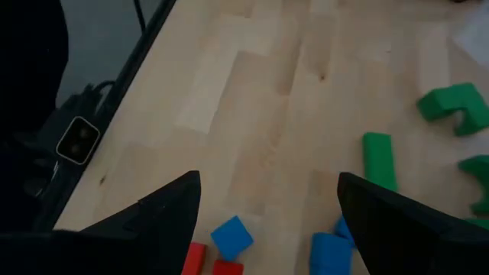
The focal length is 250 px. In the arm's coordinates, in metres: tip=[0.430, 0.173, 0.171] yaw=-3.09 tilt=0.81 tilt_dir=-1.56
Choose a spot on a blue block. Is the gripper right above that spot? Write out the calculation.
Blue block: pixel (231, 237)
Going straight down, the gripper lands at: (249, 226)
Error right in the picture ≈ -0.018 m
Error up in the picture ≈ -0.013 m
Picture right, in the arm's axes = (cos(yaw), sin(yaw)) = (cos(-3.09), sin(-3.09)) = (-0.999, -0.052)
Picture up, in the arm's axes = (-sin(yaw), cos(yaw)) = (0.052, -0.999)
Move = error right · picture right + error up · picture up = -0.018 · (-0.999, -0.052) + (-0.013) · (0.052, -0.999) = (0.017, 0.014) m
Target = tip + move = (0.430, 0.173) + (0.017, 0.014) = (0.447, 0.187) m
Distance to move = √(0.017² + 0.014²) = 0.022 m
Lined up (within 0.02 m)? 0.022 ≥ 0.02, so no
